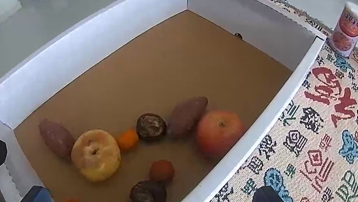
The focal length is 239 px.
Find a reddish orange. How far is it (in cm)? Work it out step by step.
Position in the image: (161, 171)
Opposite edges: (150, 168), (174, 172)
Size in pixels = sqrt((174 - 150)^2 + (172 - 168)^2) = 24 px
Real size: about 3.1 cm
Depth = focal length * real size / size in pixels = 239 * 3.1 / 24 = 30.9 cm
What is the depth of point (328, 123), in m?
0.323
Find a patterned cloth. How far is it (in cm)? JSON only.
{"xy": [340, 163], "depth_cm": 28.5}
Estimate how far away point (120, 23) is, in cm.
40.4
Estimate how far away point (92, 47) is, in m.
0.394
